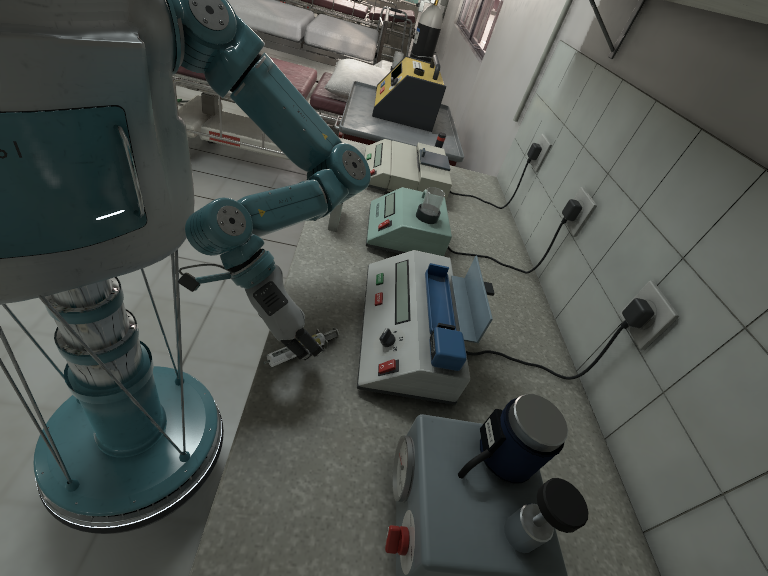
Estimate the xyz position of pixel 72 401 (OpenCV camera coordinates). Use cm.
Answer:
(-90.6, 33.0, 114.8)

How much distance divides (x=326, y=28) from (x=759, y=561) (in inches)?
172.90

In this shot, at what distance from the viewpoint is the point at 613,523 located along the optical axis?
0.588m

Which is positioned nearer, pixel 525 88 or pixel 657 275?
pixel 657 275

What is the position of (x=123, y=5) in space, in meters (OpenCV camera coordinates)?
(-0.326, -0.353, 0.494)

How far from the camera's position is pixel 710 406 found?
52.7cm

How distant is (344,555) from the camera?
0.478 m

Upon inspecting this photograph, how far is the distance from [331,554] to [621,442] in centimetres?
50.0

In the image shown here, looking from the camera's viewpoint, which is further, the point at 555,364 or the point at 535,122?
the point at 535,122

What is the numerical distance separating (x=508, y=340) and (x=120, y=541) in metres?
1.251

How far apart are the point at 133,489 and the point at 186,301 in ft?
3.233

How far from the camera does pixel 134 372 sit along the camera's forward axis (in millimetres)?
921

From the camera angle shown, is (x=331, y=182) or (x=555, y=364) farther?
(x=555, y=364)

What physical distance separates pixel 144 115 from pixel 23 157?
151 mm

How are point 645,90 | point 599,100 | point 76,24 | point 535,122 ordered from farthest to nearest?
point 535,122 → point 599,100 → point 645,90 → point 76,24

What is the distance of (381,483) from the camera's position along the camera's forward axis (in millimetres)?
550

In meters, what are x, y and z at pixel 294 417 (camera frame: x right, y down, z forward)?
(-0.134, 0.194, 0.591)

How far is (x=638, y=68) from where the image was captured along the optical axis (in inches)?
31.97

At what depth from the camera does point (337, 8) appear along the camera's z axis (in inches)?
200.41

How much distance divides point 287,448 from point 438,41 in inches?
153.86

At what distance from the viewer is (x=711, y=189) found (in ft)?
1.930

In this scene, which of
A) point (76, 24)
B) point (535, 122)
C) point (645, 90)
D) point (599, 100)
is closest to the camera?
point (76, 24)

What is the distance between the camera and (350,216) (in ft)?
3.385
